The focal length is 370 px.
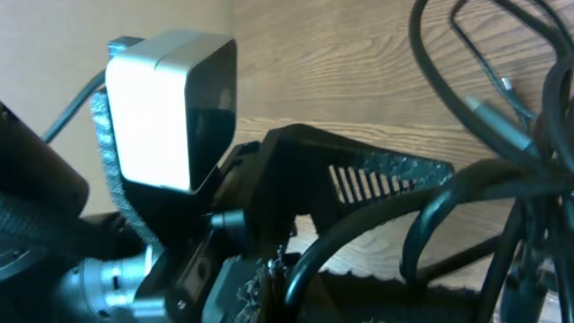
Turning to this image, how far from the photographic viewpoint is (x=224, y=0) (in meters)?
0.90

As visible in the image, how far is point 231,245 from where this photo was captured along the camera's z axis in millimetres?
143

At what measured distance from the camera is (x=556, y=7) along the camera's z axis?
1.104 feet

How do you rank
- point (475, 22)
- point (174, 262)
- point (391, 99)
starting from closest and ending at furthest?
point (174, 262), point (475, 22), point (391, 99)

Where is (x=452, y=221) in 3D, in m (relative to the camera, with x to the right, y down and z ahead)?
(0.194, 0.070, 0.434)

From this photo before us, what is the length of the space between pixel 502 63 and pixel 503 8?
5.7cm

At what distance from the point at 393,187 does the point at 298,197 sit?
0.152ft

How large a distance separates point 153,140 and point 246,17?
80.5 centimetres

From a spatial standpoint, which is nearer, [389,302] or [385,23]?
[389,302]

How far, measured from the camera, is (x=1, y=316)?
17.1 cm

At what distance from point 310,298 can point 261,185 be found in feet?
0.27

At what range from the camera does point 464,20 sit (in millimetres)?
412

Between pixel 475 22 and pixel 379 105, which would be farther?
pixel 379 105

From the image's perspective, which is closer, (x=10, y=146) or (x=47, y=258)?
(x=10, y=146)

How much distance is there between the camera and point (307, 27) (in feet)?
2.16

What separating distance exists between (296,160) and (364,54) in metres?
0.42

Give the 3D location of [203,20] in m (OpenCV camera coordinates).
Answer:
(-0.199, -0.337, 0.879)

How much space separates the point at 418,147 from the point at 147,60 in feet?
1.38

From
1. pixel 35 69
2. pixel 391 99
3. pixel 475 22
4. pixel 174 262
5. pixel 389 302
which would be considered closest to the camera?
pixel 389 302

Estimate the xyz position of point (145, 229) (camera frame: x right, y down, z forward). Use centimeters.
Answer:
(-5.0, 2.4, 13.3)

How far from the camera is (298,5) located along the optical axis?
2.233ft

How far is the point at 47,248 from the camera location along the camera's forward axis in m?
0.15

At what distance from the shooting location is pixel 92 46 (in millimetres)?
767
